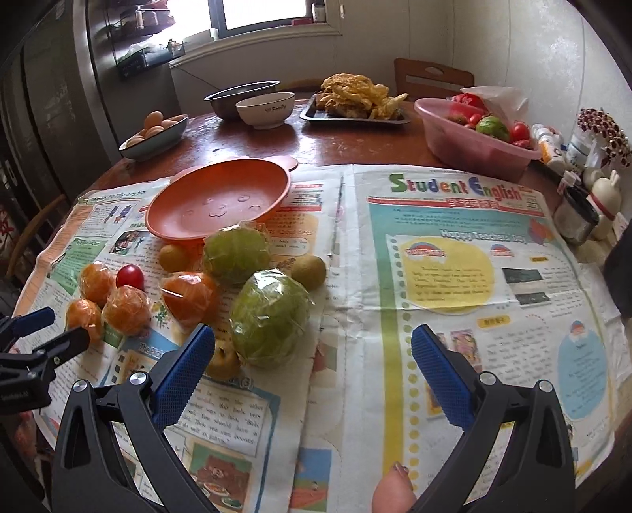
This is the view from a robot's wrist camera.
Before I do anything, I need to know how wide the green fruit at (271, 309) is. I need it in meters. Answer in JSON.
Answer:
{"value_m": 0.041}
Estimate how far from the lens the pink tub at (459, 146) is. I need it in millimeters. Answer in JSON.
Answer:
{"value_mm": 238}
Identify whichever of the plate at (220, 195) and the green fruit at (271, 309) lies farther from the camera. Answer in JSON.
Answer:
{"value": "plate"}
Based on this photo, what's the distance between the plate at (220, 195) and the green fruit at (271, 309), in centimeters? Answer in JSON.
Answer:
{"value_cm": 18.9}
